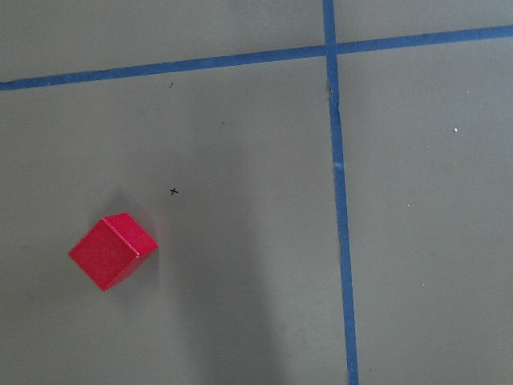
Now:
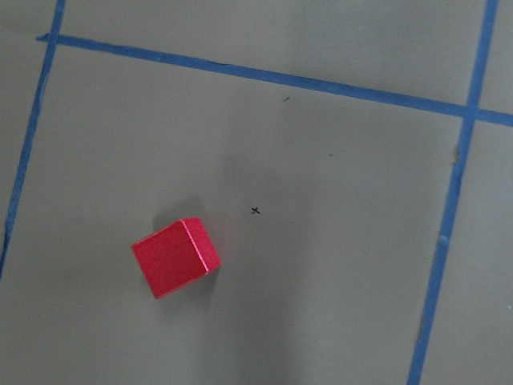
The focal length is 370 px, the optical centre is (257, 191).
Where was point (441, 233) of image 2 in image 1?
[334, 161]
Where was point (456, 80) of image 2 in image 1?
[310, 24]
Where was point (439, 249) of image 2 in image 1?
[336, 175]
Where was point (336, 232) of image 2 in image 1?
[247, 188]
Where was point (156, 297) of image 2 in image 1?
[103, 289]
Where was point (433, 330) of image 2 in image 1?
[352, 246]
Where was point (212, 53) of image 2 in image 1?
[94, 63]
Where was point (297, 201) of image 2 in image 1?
[207, 172]
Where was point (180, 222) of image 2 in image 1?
[103, 220]
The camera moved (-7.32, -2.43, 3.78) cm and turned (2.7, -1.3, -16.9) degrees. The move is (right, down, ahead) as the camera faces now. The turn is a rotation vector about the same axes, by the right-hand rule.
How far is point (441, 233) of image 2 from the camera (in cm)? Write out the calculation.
Match in image 1: (334, 161)
Lens distortion: small
With the camera's turn undone = (334, 161) rotated by (-2.7, 1.3, 16.9) degrees = (345, 203)
Parallax in x = 345 - 441 = -96 px
Pixels from centre = 345 - 257 = 88 px
Depth = (focal length × move right - pixels from centre × move ahead) / parallax = (370 × (-7.32) - 88 × 3.78) / (-96) = (-2708.4 - 332.64) / (-96) = -3041.04 / (-96) = 31.7 cm
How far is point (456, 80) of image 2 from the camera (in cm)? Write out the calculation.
Match in image 1: (310, 24)
Lens distortion: small
With the camera's turn undone = (310, 24) rotated by (-2.7, 1.3, 16.9) degrees = (361, 67)
Parallax in x = 361 - 456 = -95 px
Pixels from centre = 361 - 257 = 104 px
Depth = (focal length × move right - pixels from centre × move ahead) / parallax = (370 × (-7.32) - 104 × 3.78) / (-95) = (-2708.4 - 393.12) / (-95) = -3101.52 / (-95) = 32.6 cm
